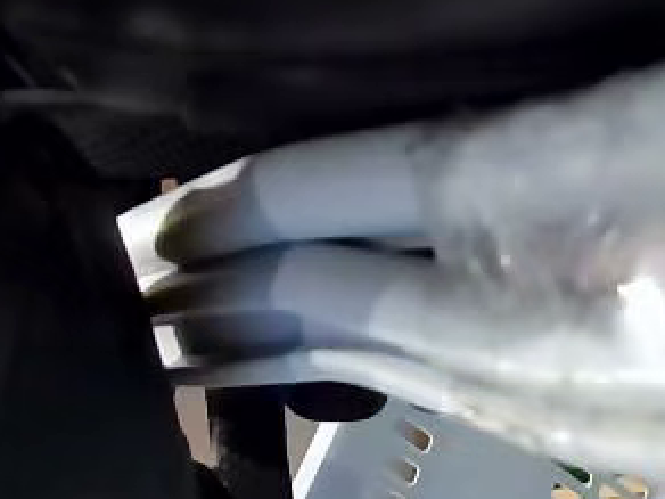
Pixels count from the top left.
Operator: I'd like the distance from the camera to the spot at 288,55.
1: 98 mm 2: 29 mm 3: 53 mm
Robot: 3: 53 mm
Operator: How distant is the spot at 586,140 from the spot at 288,55?
Robot: 26 mm
Operator: How far is the spot at 42,470 located from the spot at 638,374?
1: 106 mm 2: 50 mm 3: 224 mm 4: 24 mm
Robot: 2: 50 mm
